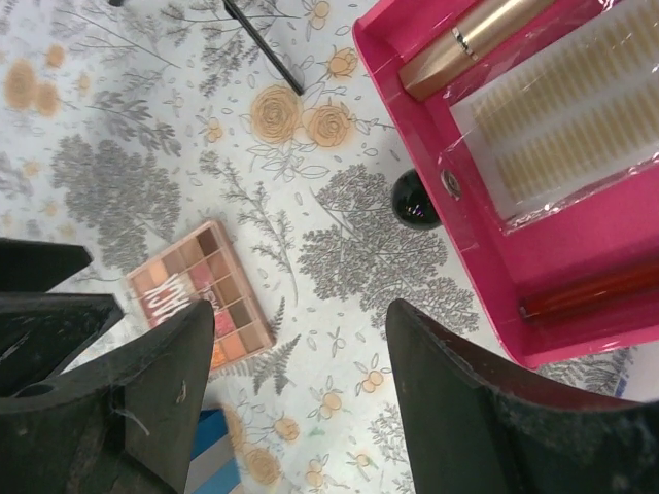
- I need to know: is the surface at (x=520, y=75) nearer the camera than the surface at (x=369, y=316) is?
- yes
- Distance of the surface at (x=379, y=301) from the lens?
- 11.2 inches
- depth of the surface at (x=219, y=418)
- 13.1 inches
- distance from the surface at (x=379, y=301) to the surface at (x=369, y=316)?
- 0.5 inches
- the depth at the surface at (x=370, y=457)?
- 11.6 inches
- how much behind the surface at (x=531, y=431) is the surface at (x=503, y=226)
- 6.2 inches
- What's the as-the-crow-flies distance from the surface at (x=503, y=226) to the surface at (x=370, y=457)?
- 7.0 inches
